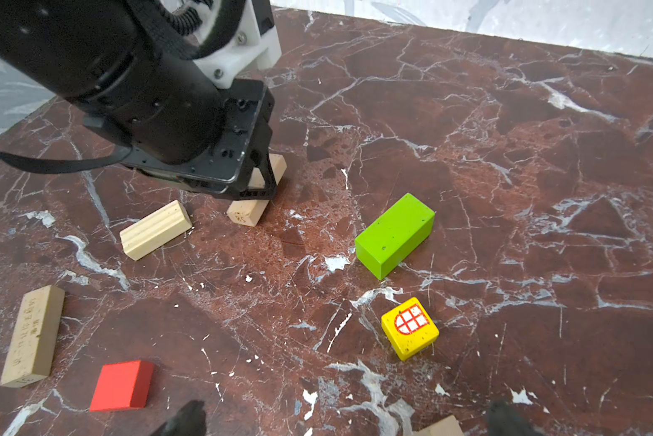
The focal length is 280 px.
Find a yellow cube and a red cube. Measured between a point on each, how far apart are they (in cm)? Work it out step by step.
Yellow cube: at (407, 323), depth ≈ 19.5 cm
Red cube: at (125, 379), depth ≈ 20.5 cm
Difference in the image plane ≈ 20.6 cm
Depth difference = 20.5 - 19.5 = 1.0 cm
Total distance = √(difference in the image plane² + depth difference²) = √(20.6² + 1.0²) = 20.6 cm
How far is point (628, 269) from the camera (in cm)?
21.3
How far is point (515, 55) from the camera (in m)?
0.35
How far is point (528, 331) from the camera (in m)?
0.20
